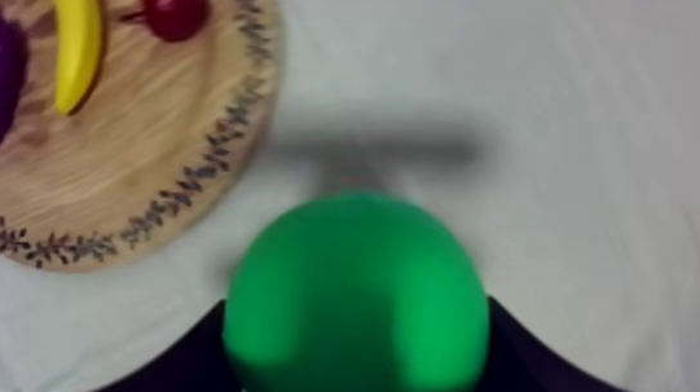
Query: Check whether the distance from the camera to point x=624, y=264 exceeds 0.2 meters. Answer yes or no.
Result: yes
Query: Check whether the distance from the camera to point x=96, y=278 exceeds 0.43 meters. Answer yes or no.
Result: no
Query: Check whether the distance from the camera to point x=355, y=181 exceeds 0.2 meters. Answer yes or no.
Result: yes
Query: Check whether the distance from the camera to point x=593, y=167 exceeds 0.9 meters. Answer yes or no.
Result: no
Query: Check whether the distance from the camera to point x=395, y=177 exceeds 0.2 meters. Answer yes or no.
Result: yes
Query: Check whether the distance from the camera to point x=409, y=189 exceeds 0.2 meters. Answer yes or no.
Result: yes
